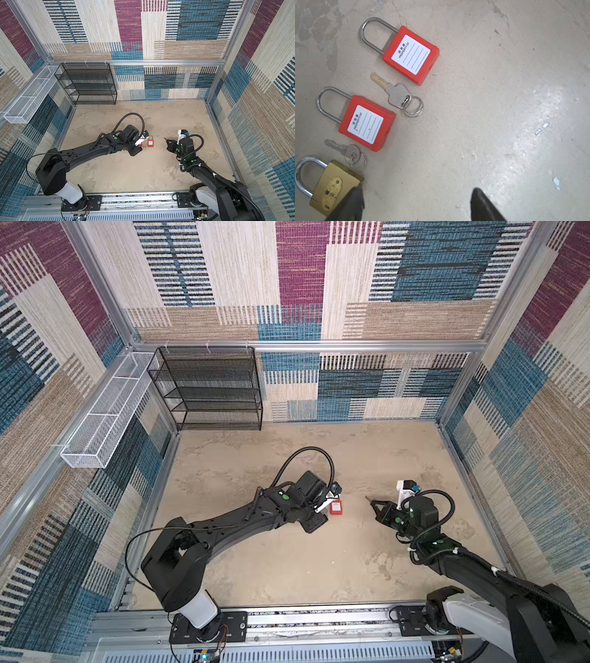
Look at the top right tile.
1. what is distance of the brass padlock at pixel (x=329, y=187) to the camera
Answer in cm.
17.4 centimetres.
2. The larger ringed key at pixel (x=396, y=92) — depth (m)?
Maybe 0.190 metres.
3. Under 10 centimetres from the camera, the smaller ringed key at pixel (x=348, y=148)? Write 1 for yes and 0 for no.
0
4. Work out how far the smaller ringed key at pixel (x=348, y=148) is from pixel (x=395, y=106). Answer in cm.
About 6.7 centimetres apart.
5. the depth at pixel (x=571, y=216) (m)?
0.197 metres from the camera.
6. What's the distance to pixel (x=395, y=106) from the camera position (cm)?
That's 19.2 centimetres.
